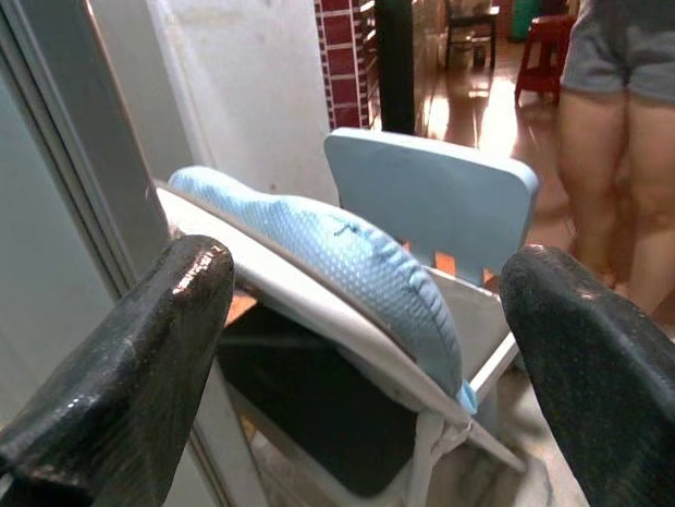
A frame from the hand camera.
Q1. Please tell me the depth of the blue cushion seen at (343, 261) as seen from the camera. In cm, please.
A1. About 34.0 cm

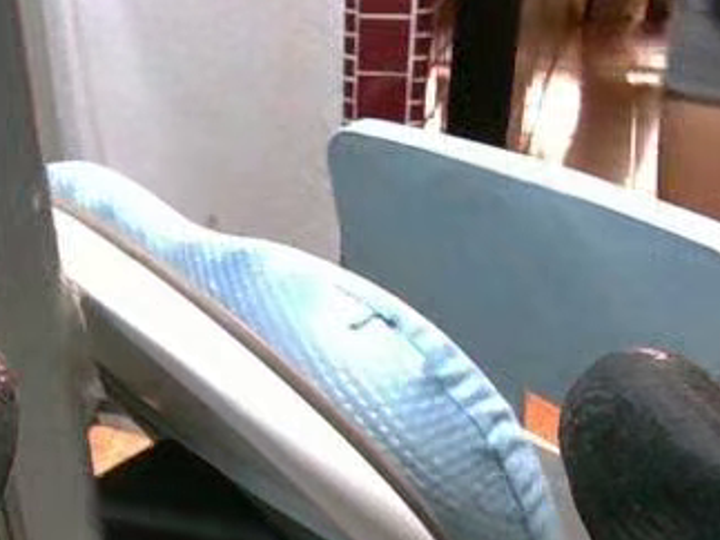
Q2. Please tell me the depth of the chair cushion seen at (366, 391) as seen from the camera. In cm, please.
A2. About 35.6 cm

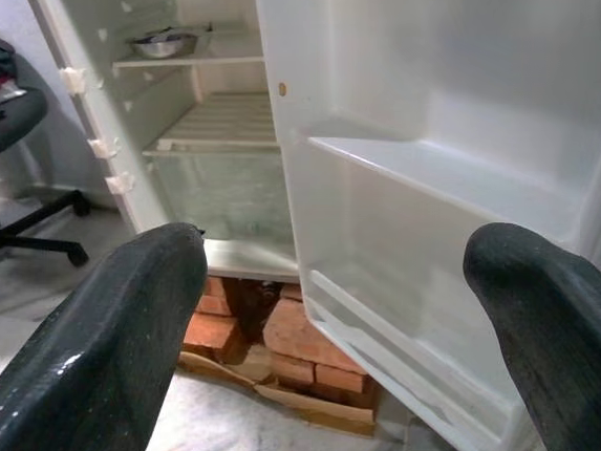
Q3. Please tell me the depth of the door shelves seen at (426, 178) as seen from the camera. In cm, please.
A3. About 40.0 cm

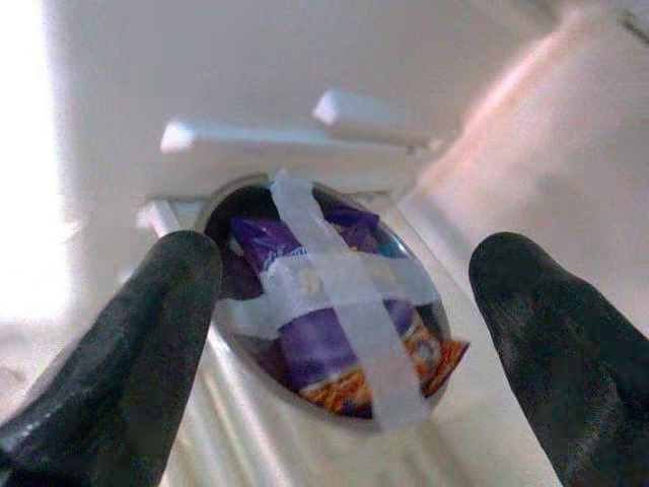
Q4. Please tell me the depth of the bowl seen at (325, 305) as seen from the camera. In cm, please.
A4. About 21.0 cm

